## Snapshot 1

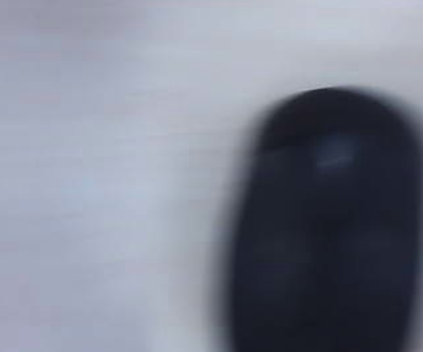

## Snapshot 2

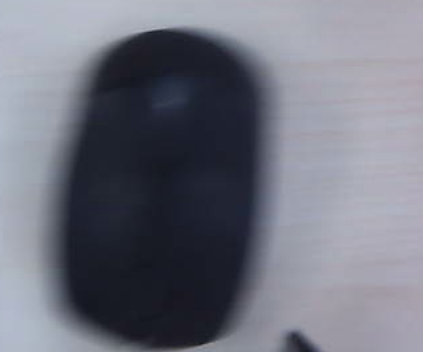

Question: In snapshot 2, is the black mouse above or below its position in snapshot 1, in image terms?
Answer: above

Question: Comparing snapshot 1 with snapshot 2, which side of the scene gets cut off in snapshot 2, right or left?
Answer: left

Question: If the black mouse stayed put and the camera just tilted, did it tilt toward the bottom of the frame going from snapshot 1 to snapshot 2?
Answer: yes

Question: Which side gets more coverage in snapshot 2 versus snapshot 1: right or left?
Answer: right

